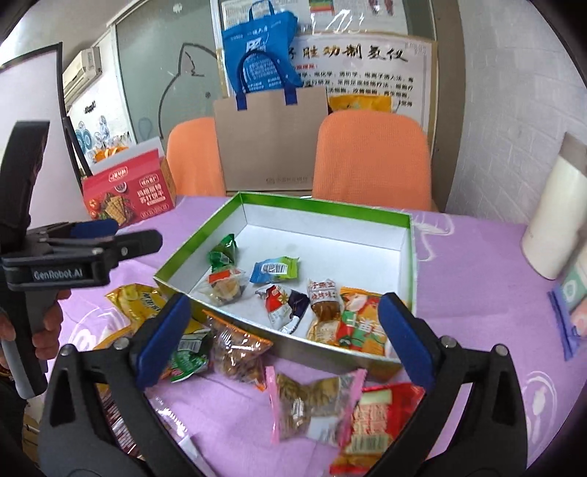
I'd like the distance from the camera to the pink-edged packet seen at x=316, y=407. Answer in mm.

Close to 132 mm.

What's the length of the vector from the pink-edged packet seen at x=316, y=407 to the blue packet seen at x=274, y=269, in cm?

My estimate is 17.9 cm.

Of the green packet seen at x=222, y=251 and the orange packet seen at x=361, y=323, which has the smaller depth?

The orange packet is closer.

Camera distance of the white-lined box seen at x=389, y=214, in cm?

I'd say 28.7 cm.

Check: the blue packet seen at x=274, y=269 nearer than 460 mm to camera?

Yes

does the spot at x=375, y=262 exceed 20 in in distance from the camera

No

